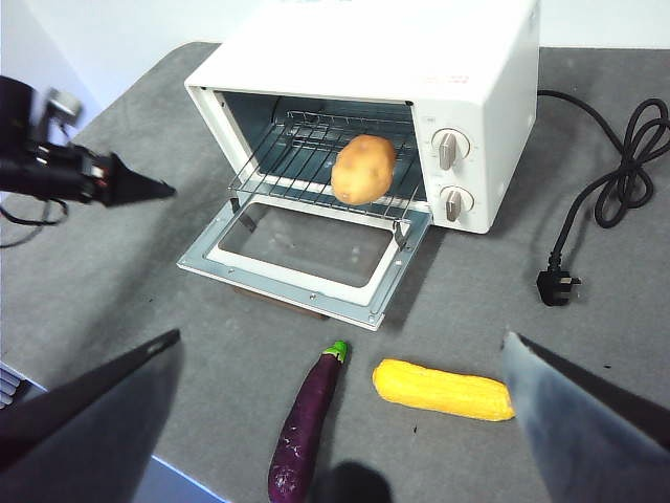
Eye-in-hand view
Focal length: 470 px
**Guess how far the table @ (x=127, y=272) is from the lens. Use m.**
0.677 m

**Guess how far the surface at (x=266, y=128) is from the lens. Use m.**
0.670 m

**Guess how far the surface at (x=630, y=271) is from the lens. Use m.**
0.488 m

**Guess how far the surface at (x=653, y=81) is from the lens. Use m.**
0.655 m

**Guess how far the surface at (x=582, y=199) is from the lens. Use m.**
0.515 m

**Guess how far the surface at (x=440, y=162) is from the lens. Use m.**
0.451 m

